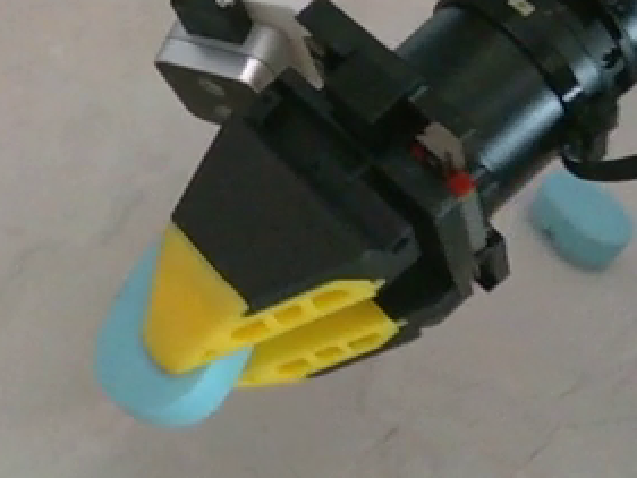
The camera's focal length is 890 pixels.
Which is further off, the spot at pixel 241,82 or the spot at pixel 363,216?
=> spot at pixel 241,82
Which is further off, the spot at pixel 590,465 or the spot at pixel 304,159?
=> spot at pixel 590,465
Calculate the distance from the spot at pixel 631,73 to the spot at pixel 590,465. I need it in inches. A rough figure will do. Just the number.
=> 9
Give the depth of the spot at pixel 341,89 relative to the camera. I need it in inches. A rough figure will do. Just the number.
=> 9
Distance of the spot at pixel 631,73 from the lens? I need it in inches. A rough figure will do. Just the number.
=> 10
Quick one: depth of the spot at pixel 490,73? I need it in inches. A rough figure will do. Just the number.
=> 10
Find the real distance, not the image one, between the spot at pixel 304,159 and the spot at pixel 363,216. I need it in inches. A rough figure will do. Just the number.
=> 1
